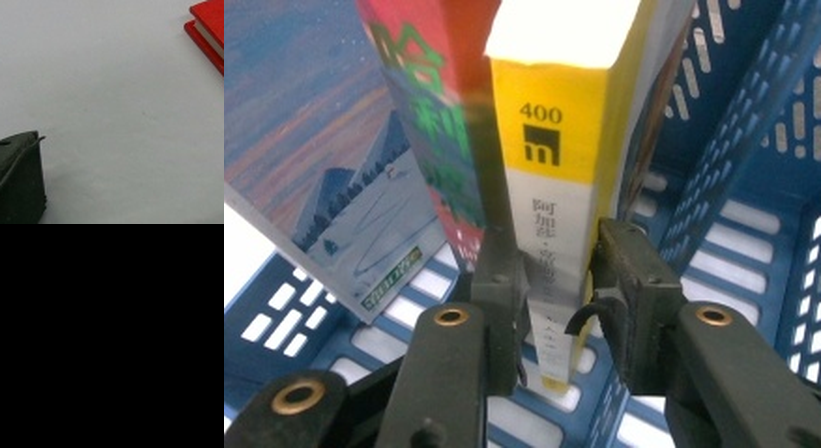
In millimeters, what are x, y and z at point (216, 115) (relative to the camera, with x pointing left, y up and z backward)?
(-36, -1, -113)

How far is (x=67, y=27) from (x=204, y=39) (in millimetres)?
55

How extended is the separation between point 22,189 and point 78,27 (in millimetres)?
80

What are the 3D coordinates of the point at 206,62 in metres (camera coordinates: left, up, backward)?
(-0.036, 0.019, -0.125)

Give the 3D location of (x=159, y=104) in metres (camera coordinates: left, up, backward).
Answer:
(-0.017, 0.003, -0.117)

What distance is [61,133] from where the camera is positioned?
0.375ft

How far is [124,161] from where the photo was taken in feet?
0.35

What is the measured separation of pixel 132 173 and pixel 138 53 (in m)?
0.05

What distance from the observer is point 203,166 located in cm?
10.3

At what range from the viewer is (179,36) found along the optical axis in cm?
13.2

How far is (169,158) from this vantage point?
106mm

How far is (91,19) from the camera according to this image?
0.462 feet

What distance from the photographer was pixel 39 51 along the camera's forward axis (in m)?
0.13

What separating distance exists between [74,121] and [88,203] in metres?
0.03

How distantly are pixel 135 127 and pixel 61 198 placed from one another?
0.108 feet

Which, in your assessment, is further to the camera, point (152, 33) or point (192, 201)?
point (152, 33)

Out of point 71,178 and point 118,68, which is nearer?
point 71,178

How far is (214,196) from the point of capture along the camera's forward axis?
0.321 feet

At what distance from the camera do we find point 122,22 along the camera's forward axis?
0.454 feet

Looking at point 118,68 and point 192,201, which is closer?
point 192,201

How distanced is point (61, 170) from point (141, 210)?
0.093 ft
